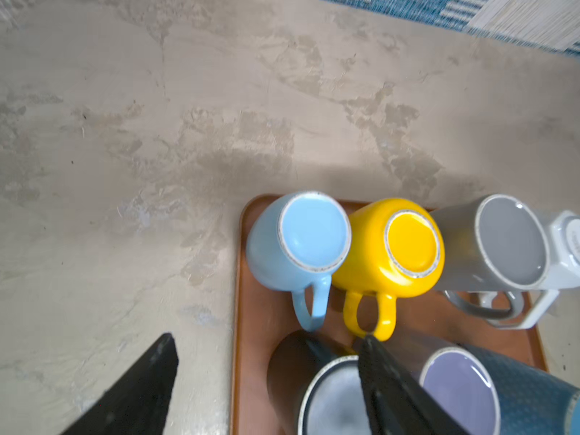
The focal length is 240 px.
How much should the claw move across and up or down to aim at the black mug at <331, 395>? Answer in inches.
Right: 1.6 inches, down: 3.3 inches
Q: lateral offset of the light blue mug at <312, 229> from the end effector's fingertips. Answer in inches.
Right: 1.3 inches
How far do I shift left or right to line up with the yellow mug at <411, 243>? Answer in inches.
Right: 4.6 inches
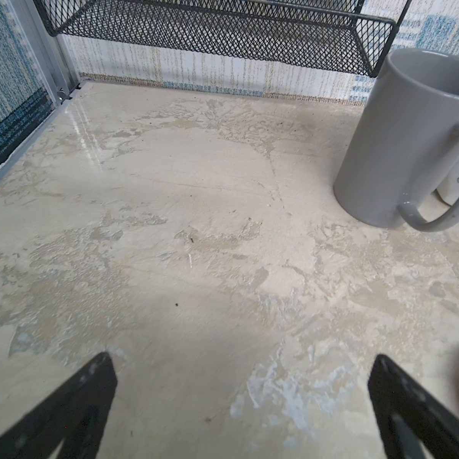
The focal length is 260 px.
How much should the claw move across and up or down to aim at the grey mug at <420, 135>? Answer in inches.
Right: 4.7 inches, up: 2.3 inches
